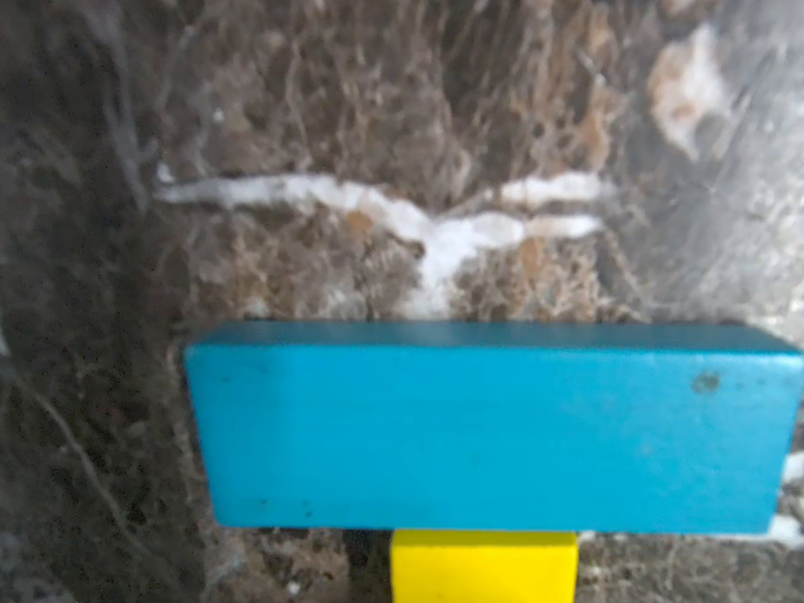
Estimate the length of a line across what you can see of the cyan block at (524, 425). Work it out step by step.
Real size ≈ 8.7 cm
Opposite edges: (197, 421), (792, 430)
Size in pixels = √((792 - 197)² + (430 - 421)²) = 595 px
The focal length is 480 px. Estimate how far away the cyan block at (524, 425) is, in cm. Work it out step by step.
Depth = focal length × real size / size in pixels = 480 × 8.7 / 595 = 7.0 cm
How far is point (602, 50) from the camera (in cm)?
6.9
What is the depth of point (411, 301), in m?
0.081
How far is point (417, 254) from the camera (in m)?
0.078
